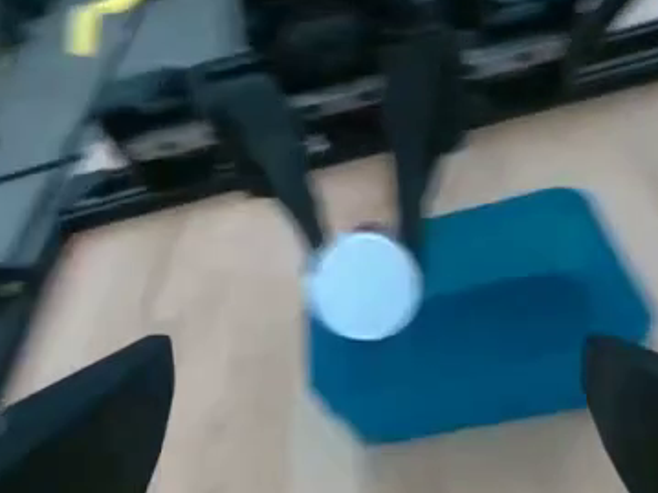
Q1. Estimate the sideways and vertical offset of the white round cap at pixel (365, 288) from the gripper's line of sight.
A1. Move 0.1 cm left and 0.0 cm up to align with the white round cap at pixel (365, 288).

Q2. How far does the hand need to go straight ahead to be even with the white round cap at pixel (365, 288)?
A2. It's 3.5 cm.

